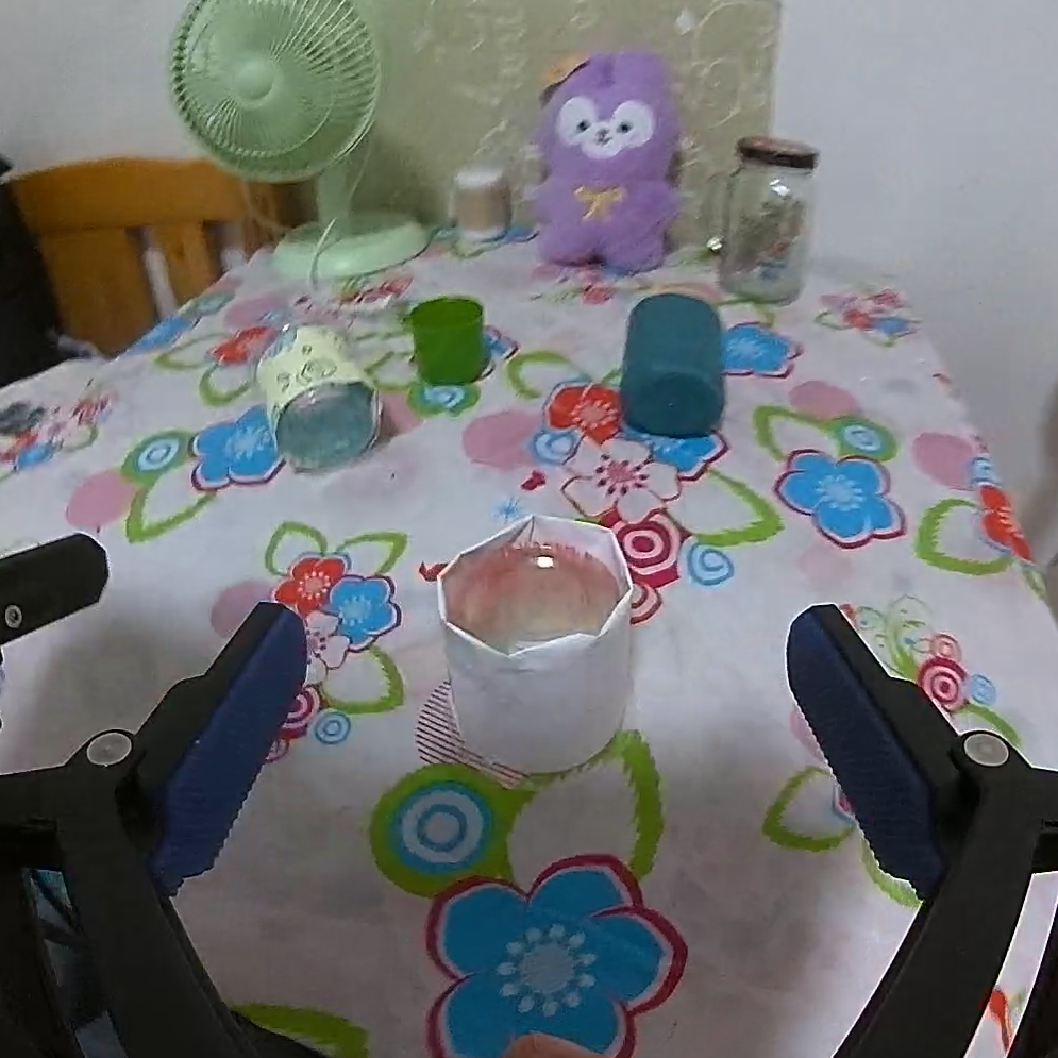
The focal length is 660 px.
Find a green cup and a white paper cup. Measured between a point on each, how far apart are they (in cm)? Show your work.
Green cup: pixel (446, 325), depth ≈ 46.4 cm
White paper cup: pixel (535, 709), depth ≈ 19.9 cm
Difference across the image ≈ 18.0 cm
Depth difference = 46.4 − 19.9 = 26.5 cm
Straight-line distance = √(difference across the image² + depth difference²) = √(18.0² + 26.5²) = 32.0 cm
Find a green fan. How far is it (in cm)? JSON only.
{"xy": [274, 47], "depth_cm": 44.8}
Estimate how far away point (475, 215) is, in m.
0.69
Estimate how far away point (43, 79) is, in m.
0.70
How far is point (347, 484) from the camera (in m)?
0.37
